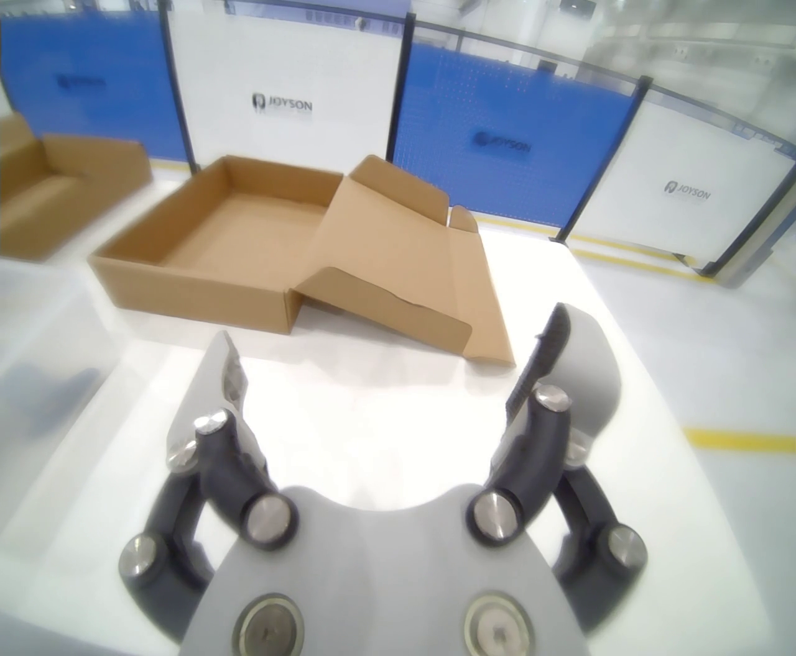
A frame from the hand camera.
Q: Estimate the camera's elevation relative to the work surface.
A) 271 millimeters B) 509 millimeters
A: A
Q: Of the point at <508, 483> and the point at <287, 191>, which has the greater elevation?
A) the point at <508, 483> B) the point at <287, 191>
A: A
